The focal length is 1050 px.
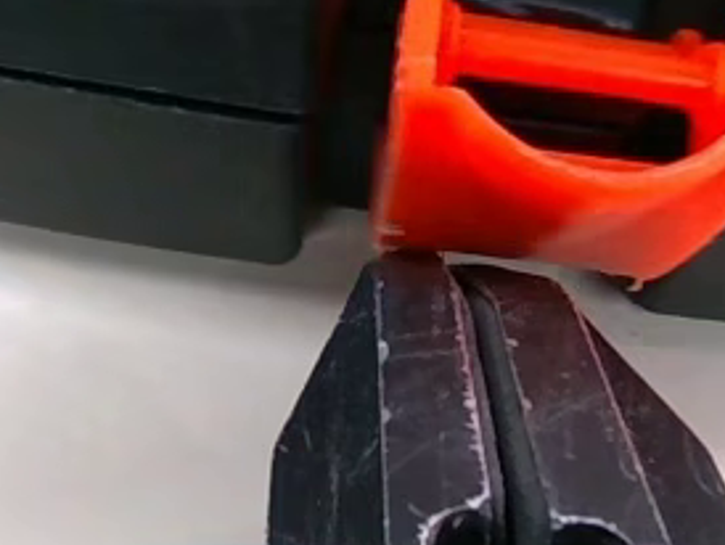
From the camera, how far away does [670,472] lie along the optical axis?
0.07 metres

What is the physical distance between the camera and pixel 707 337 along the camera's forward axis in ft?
0.36

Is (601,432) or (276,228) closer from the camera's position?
(601,432)

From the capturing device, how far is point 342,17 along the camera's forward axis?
0.267ft

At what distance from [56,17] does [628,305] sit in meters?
0.06

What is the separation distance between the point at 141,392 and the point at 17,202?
2.4 cm

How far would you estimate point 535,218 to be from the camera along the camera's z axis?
75mm

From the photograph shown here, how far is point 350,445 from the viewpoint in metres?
0.07

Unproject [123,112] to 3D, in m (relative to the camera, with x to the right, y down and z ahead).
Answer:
(-0.020, -0.014, 0.089)

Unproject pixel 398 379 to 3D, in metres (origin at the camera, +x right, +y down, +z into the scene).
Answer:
(0.002, 0.007, 0.070)

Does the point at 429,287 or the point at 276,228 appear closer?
the point at 429,287

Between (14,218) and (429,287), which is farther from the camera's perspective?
(14,218)

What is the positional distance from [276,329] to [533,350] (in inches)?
1.59

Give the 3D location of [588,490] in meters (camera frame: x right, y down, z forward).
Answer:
(0.014, 0.013, 0.063)

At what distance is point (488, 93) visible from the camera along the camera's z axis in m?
0.07

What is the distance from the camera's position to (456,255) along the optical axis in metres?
0.08

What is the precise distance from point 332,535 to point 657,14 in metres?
0.05

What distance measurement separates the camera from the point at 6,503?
0.10m

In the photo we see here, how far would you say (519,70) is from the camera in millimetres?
71

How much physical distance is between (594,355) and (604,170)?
13 mm
